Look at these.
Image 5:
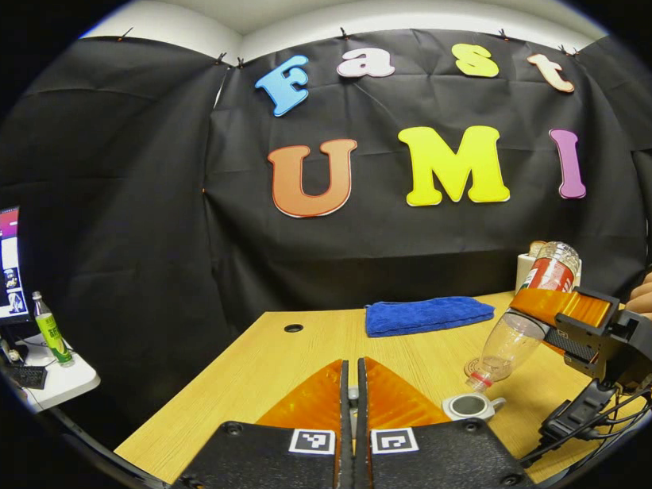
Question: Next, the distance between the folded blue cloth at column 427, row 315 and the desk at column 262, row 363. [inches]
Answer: about 16.3 inches

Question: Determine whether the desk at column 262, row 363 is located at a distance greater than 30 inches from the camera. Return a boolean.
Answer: false

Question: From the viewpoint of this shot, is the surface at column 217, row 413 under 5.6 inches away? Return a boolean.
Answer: false

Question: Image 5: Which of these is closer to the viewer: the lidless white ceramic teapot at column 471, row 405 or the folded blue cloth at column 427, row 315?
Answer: the lidless white ceramic teapot

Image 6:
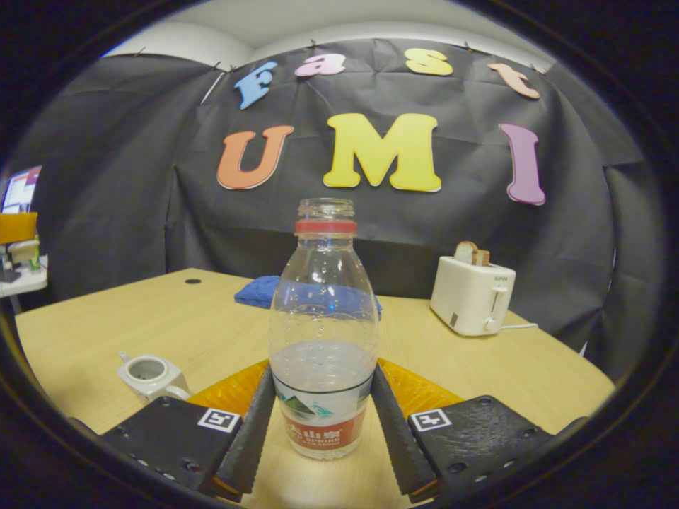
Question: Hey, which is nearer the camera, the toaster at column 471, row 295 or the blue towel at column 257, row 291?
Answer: the toaster

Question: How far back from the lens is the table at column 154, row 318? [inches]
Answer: about 12.7 inches

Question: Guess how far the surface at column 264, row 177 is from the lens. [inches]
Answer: about 30.8 inches

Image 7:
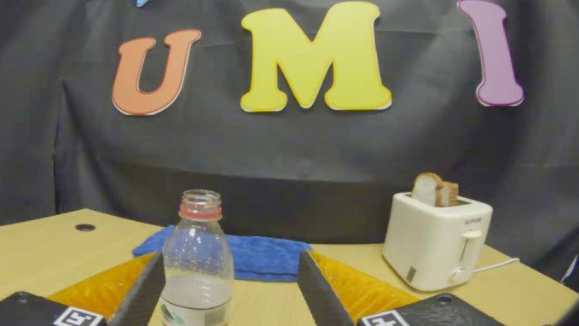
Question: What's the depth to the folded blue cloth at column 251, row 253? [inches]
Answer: about 19.9 inches

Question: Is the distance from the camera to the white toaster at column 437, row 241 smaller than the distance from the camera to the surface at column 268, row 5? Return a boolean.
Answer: true

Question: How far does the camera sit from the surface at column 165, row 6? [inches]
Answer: about 30.7 inches

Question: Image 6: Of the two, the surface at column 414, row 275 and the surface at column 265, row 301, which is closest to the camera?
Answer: the surface at column 265, row 301

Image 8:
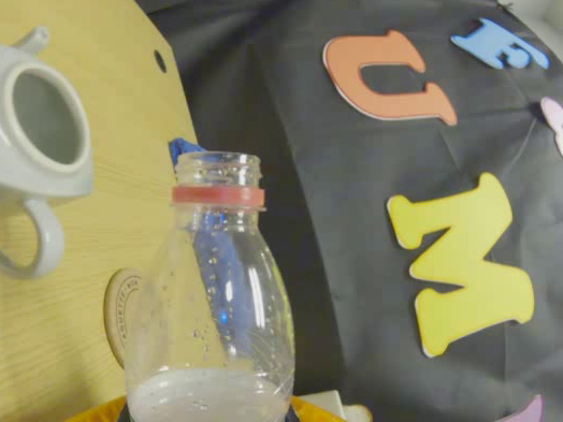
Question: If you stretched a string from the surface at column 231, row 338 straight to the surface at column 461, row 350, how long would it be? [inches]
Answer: about 27.4 inches

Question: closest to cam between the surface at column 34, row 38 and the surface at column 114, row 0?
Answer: the surface at column 34, row 38

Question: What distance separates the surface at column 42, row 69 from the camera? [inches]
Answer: about 4.4 inches

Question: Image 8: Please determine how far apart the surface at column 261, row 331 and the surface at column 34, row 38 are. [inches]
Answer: about 6.9 inches

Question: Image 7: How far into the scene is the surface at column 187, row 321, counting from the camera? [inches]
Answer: about 7.0 inches

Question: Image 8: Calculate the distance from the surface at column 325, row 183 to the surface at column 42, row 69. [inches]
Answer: about 25.2 inches

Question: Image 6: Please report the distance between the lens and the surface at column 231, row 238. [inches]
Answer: about 32.0 inches

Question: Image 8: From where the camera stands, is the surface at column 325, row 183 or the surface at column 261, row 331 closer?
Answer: the surface at column 261, row 331

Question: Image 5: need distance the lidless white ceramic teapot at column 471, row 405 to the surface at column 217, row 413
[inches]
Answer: about 14.0 inches

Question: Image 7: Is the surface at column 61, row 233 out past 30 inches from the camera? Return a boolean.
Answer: false

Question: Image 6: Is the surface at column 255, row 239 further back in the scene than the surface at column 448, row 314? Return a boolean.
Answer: true

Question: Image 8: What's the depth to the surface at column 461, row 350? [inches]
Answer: about 23.6 inches

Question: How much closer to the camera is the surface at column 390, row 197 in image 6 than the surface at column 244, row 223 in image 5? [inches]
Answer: 7.4 inches

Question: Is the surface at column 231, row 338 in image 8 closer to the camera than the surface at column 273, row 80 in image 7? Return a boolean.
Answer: true

